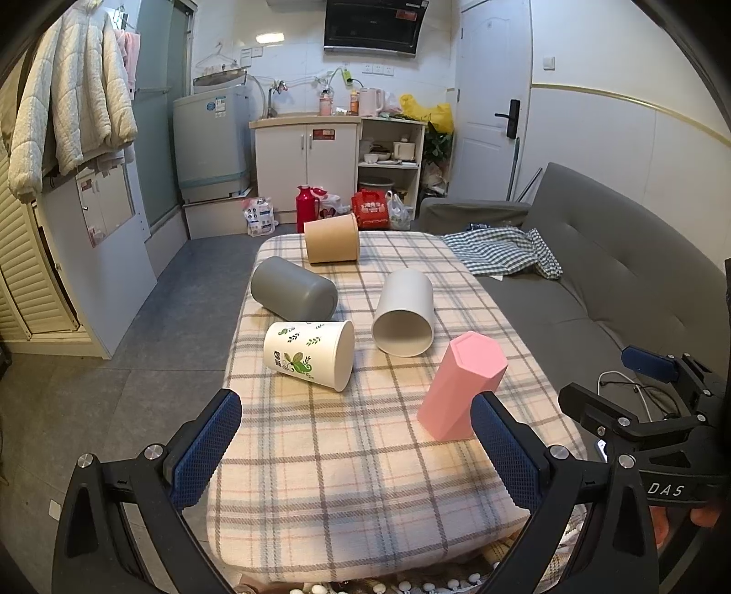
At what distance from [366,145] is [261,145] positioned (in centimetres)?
77.3

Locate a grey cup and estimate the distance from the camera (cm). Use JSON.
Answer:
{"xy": [293, 290], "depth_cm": 32.7}

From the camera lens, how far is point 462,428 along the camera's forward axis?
0.760 ft

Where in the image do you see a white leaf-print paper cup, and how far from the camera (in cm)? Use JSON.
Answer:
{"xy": [311, 360], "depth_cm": 25.6}

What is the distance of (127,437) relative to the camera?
63.9 centimetres

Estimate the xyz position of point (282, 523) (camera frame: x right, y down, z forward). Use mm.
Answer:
(-59, 172, 177)

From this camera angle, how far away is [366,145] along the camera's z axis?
183.2 cm

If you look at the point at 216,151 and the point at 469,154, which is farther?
the point at 469,154

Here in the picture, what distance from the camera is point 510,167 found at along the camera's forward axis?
1.300 meters

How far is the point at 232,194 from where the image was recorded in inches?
66.23

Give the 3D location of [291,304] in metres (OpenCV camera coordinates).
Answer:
(-0.074, -0.009, 0.327)

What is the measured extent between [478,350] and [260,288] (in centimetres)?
26.8

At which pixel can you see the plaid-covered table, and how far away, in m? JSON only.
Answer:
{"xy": [366, 457], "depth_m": 0.232}

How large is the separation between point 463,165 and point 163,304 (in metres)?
2.190

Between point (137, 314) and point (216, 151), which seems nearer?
point (137, 314)

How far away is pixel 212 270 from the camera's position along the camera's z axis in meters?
1.464

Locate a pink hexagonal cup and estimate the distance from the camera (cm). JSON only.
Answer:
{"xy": [462, 389], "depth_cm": 20.6}

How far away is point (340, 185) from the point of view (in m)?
1.852

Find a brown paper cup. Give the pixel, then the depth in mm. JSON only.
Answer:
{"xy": [331, 239], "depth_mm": 449}

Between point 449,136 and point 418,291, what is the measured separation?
213.6 cm

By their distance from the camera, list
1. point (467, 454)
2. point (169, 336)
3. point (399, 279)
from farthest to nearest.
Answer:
point (169, 336)
point (399, 279)
point (467, 454)

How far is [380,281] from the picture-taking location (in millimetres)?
458
